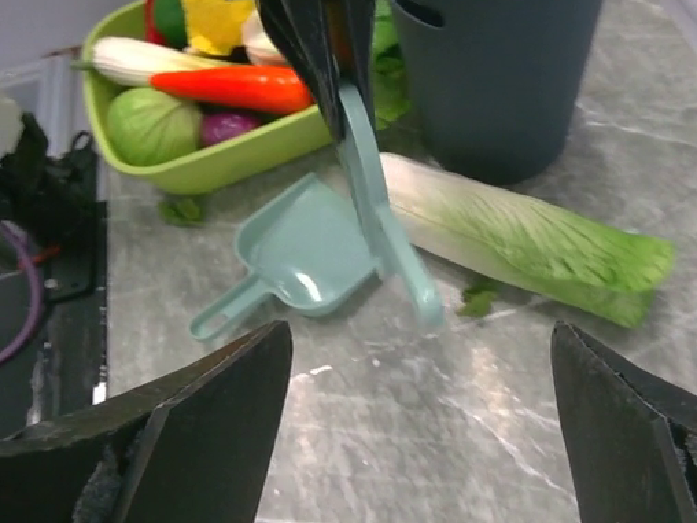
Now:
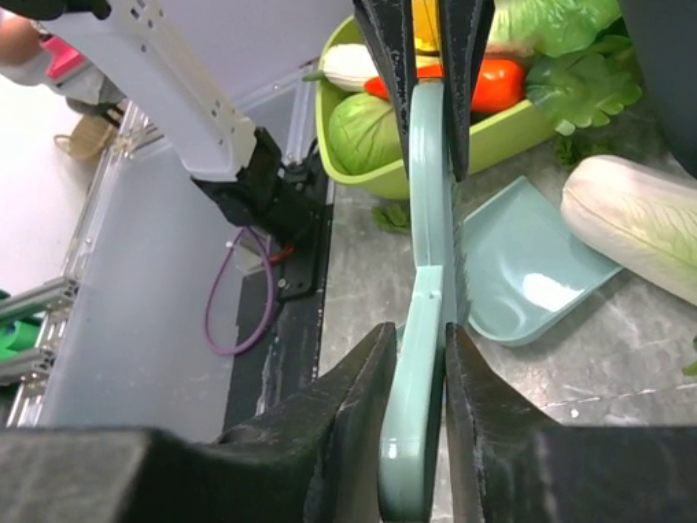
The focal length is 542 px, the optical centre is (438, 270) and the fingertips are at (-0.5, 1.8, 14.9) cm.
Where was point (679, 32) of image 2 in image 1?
[444, 58]
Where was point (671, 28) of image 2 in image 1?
[438, 54]
